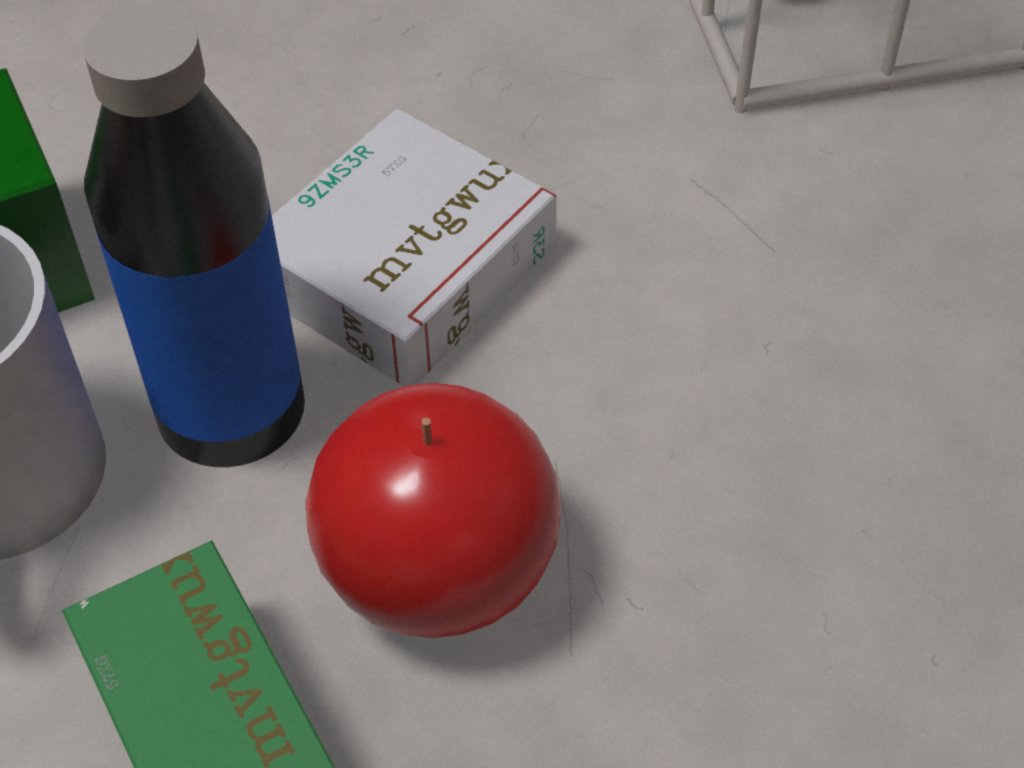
Estimate depth: the bottle located at (189, 243).
45.1 centimeters
Give me the depth of the box located at (409, 245).
55.9 centimeters
What is the Euclidean distance between the point at (130, 304) and the point at (43, 417)?
4.4 centimeters
